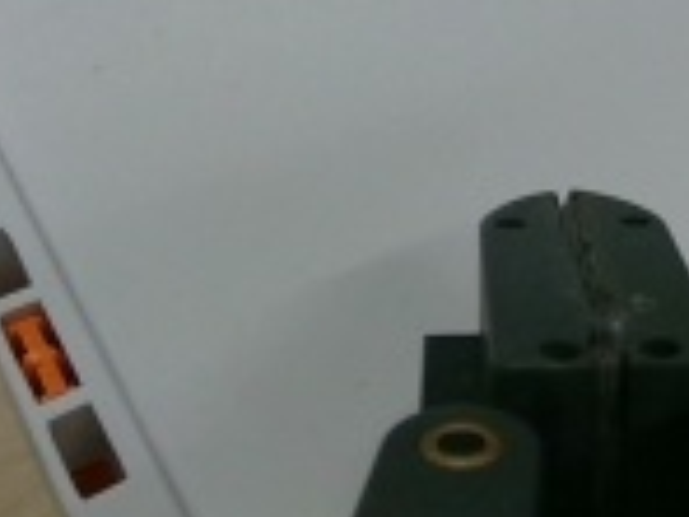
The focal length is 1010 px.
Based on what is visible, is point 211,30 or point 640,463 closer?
point 640,463

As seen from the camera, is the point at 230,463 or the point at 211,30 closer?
the point at 230,463

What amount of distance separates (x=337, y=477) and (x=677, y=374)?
0.109ft

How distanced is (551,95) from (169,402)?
0.07 metres

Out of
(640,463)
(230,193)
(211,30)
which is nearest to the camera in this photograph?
(640,463)

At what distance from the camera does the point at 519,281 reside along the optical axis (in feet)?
0.28

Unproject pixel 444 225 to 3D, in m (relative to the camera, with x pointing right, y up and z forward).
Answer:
(0.012, 0.004, 0.114)

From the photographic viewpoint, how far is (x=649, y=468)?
2.97 inches

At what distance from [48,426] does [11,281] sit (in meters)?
0.02

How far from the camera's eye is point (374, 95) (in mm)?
134

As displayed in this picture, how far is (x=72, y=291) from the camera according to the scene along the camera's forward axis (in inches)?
4.10

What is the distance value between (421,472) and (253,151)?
0.07 m

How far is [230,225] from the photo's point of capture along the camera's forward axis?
0.11 metres

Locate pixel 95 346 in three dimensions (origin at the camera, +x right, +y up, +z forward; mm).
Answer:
(-23, -8, 100)

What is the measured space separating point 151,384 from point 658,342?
4.8cm

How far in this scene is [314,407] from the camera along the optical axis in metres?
0.10

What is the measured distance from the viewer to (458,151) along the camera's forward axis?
125 millimetres

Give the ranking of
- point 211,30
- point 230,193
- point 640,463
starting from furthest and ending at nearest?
point 211,30
point 230,193
point 640,463

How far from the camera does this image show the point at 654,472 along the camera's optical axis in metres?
0.08

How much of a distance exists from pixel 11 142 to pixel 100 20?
0.03 m

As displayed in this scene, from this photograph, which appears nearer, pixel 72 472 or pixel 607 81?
pixel 72 472

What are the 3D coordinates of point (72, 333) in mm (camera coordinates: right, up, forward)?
(-25, -7, 100)

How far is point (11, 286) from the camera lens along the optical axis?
105mm
